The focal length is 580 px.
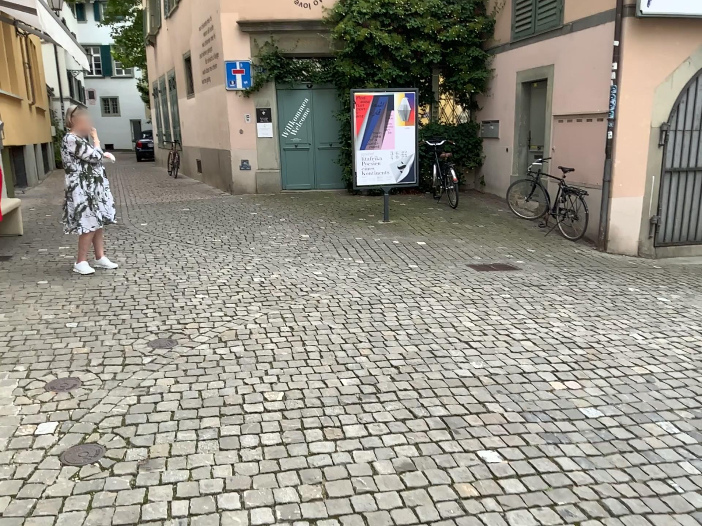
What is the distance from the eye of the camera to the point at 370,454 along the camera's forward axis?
104 inches

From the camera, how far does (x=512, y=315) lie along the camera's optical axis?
4.72 metres

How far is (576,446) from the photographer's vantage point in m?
2.79

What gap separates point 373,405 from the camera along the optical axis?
3.10 meters

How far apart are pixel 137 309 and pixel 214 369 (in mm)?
1378

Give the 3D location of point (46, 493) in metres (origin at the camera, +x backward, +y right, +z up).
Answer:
(-2.29, -1.17, -0.90)

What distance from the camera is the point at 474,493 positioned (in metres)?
2.37

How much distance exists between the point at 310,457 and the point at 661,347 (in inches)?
112

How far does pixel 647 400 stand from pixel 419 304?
197 centimetres

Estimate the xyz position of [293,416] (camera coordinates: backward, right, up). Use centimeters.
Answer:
(-295, -26, -78)

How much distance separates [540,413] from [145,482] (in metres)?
1.98

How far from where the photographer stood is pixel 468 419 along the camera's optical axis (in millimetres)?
2986

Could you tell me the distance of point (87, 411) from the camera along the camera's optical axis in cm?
295

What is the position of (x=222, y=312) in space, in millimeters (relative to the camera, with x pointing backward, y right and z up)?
(-4527, -955, -381)

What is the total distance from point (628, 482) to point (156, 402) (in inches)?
90.1

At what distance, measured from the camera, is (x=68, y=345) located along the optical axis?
380 cm

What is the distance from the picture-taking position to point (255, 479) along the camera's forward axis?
7.95 feet
